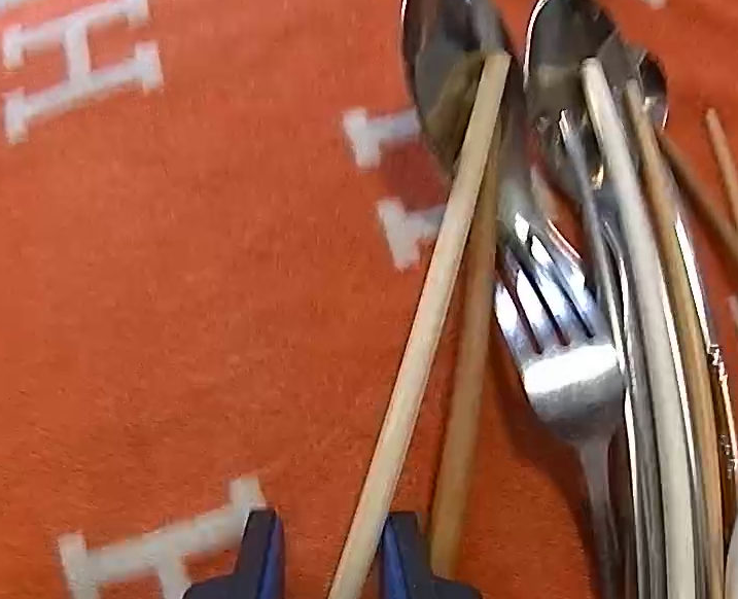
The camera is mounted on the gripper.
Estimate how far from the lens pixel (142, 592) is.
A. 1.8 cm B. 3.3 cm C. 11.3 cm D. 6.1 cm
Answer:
C
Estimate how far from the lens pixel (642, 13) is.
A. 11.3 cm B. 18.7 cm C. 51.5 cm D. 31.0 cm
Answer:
B
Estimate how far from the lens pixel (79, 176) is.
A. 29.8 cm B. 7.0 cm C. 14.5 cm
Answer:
C
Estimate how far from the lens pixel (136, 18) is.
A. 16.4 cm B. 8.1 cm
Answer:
A
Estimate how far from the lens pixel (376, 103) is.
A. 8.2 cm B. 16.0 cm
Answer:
B
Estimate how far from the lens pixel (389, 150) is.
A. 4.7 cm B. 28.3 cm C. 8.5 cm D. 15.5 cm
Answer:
D
